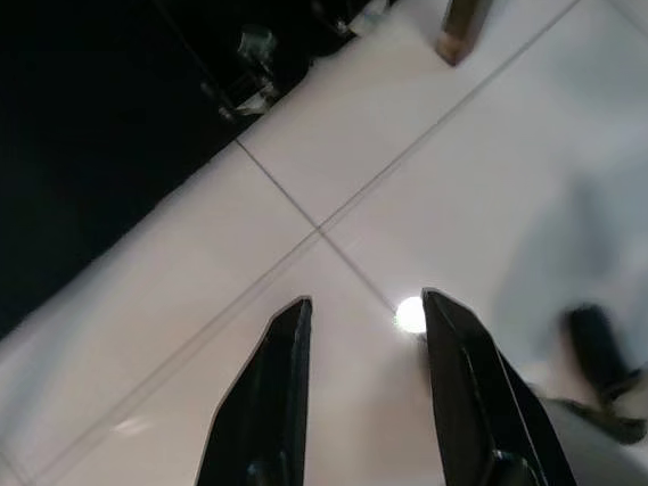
Input: is the camera less than 1 meter away from point <357, 166>
1) No 2) Yes
Output: 2
Input: is the camera less than 1 meter away from point <149, 373>
1) Yes 2) No
Output: 1
Input: is the camera less than 0.4 meters away from point <391, 200>
1) No 2) Yes
Output: 1
Input: is the camera less than 0.45 meters away from point <47, 459>
1) Yes 2) No
Output: 2
Input: is the camera less than 0.3 meters away from point <390, 190>
1) Yes 2) No
Output: 2
